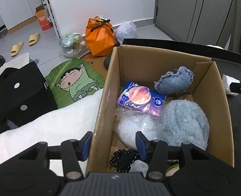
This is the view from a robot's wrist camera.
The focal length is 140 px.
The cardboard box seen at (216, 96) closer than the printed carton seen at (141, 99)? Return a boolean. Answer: true
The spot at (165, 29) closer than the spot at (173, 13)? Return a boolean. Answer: false
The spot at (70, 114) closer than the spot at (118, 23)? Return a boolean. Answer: true
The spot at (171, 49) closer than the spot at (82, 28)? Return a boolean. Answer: true
